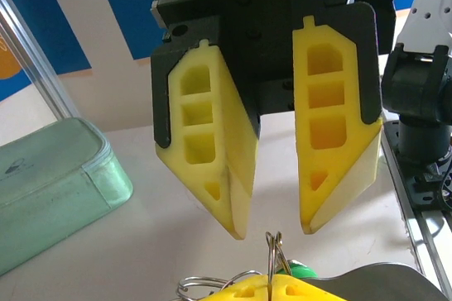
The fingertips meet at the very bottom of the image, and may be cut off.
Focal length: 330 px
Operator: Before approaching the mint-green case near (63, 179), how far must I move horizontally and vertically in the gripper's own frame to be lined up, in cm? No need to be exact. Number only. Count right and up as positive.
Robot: (-28, -13)
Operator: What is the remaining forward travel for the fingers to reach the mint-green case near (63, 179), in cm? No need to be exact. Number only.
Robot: 32
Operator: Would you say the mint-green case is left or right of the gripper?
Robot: left
